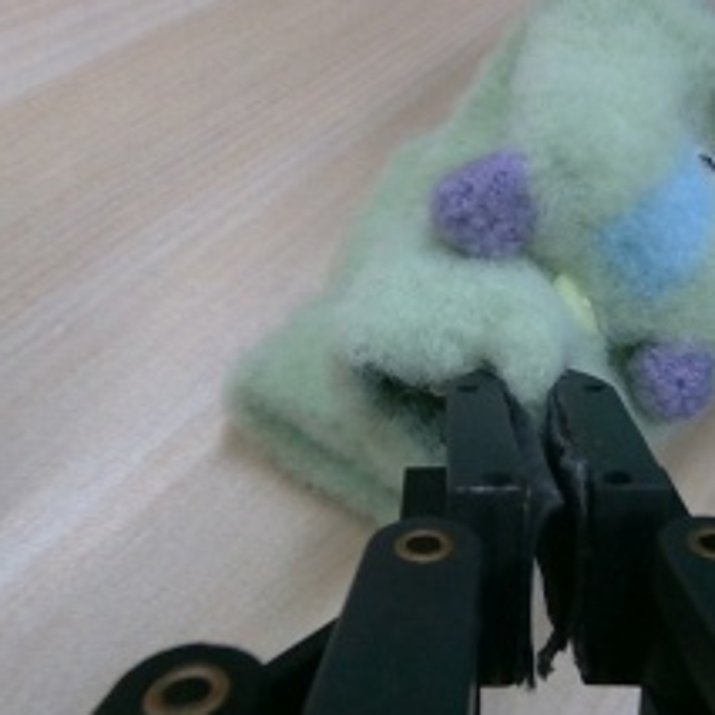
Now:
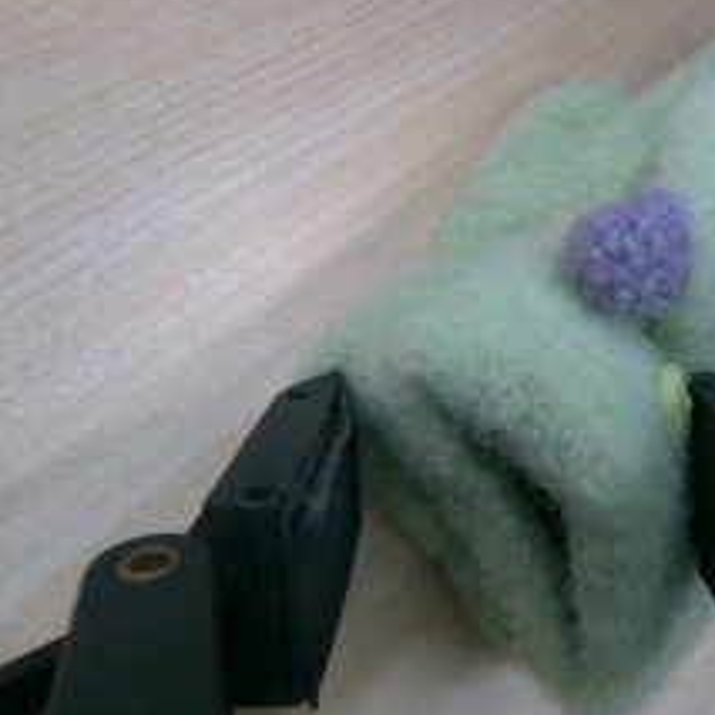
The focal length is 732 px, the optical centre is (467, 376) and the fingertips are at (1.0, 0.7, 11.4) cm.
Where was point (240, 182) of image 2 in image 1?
[172, 246]
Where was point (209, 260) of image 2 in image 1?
[146, 311]
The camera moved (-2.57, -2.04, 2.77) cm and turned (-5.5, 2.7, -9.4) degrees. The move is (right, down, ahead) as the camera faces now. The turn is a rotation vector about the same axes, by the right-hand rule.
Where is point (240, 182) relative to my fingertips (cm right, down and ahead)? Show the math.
Match in image 1: (172, 246)
Lens distortion: small
With the camera's turn undone = (172, 246) rotated by (5.5, -2.7, 9.4) degrees = (156, 117)
Parallax in x = 156 - 240 = -84 px
Pixels from centre = 156 - 467 = -311 px
Depth = (focal length * move right - pixels from centre * move ahead) / parallax = (732 * (-2.57) - (-311) * 2.77) / (-84) = (-1881.24 - (-861.47)) / (-84) = -1019.77 / (-84) = 12.1 cm
Right of the camera = (x - centre x) * depth / focal length = (240 - 467) * 12.1 / 732 = -3.8 cm
Down from the camera = (y - centre y) * depth / focal length = (182 - 376) * 12.1 / 732 = -3.2 cm
Offset = (right, down, depth) - fingertips = (-3.8, -3.2, 12.1) - (1.0, 0.7, 11.4) = (-4.8, -3.9, 0.7) cm
Between the fingers? no
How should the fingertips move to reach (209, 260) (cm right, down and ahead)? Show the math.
Match in image 1: (146, 311)
Lens distortion: small
With the camera's turn undone = (146, 311) rotated by (5.5, -2.7, 9.4) degrees = (120, 181)
Parallax in x = 120 - 209 = -89 px
Pixels from centre = 120 - 467 = -347 px
Depth = (focal length * move right - pixels from centre * move ahead) / parallax = (732 * (-2.57) - (-347) * 2.77) / (-89) = (-1881.24 - (-961.19)) / (-89) = -920.05 / (-89) = 10.3 cm
Right of the camera = (x - centre x) * depth / focal length = (209 - 467) * 10.3 / 732 = -3.6 cm
Down from the camera = (y - centre y) * depth / focal length = (260 - 376) * 10.3 / 732 = -1.6 cm
Offset = (right, down, depth) - fingertips = (-3.6, -1.6, 10.3) - (1.0, 0.7, 11.4) = (-4.6, -2.3, -1.1) cm
Between the fingers? no
